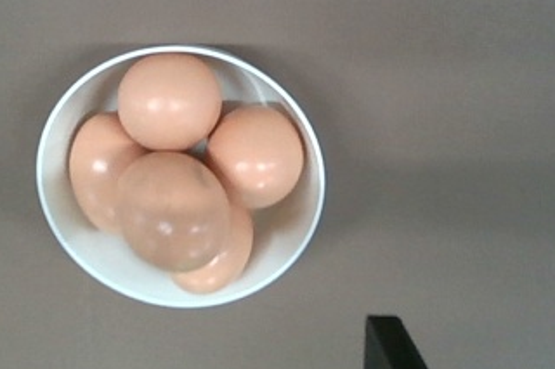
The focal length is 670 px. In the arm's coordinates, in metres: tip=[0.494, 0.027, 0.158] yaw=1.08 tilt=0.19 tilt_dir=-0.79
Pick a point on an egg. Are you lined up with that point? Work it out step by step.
Egg: at (170, 101)
Spot straight below the gripper: (202, 169)
Gap right in the image ≈ -0.012 m
Gap up in the image ≈ 0.023 m
Image right, in the arm's axes = (cos(yaw), sin(yaw)) = (cos(1.08), sin(1.08)) = (0.471, 0.882)
Image up, in the arm's axes = (-sin(yaw), cos(yaw)) = (-0.882, 0.471)
Move = gap right * image right + gap up * image up = -0.012 * (0.471, 0.882) + 0.023 * (-0.882, 0.471) = (-0.026, 0.000) m
New position = tip + move = (0.494, 0.027) + (-0.026, 0.000) = (0.468, 0.027) m
Distance to move = sqrt((-0.026)^2 + 0.000^2) = 0.026 m
Lined up (within 0.02 m)? 0.026 >= 0.02, so no
